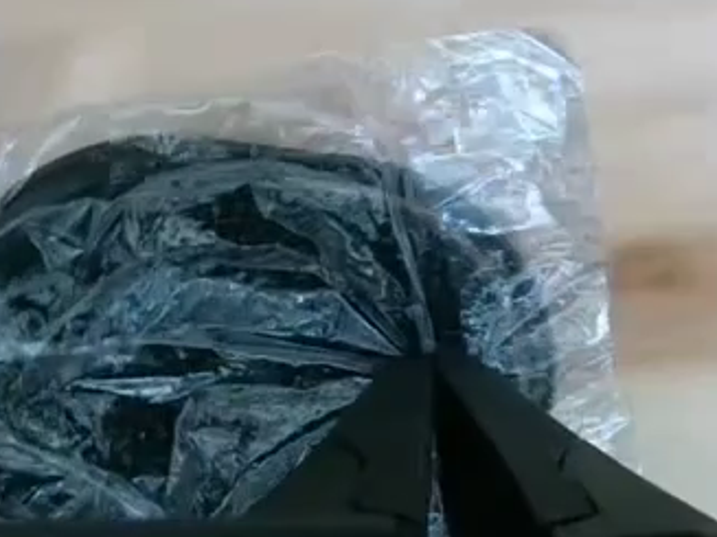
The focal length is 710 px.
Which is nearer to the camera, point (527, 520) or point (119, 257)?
point (527, 520)

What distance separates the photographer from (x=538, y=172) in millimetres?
111

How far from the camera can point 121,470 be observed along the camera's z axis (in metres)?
0.12

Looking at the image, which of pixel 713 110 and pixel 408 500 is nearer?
pixel 408 500

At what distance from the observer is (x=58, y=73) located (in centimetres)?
11.4

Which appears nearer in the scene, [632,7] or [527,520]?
[527,520]

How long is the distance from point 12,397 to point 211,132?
5.8 cm

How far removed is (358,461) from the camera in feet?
0.23

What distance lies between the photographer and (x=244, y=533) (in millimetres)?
36

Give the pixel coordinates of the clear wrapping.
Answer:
(408, 321)

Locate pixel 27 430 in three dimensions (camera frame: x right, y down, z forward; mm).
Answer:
(-57, 28, 123)

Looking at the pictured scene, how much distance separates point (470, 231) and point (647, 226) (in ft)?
0.10

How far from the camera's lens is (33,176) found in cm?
11.7

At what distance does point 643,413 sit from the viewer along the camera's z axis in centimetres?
12.4

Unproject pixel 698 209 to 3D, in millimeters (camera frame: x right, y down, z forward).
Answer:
(56, -10, 116)

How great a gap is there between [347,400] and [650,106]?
6.8 centimetres

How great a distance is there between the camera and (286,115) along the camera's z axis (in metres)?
0.11

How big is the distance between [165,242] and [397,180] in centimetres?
3.9
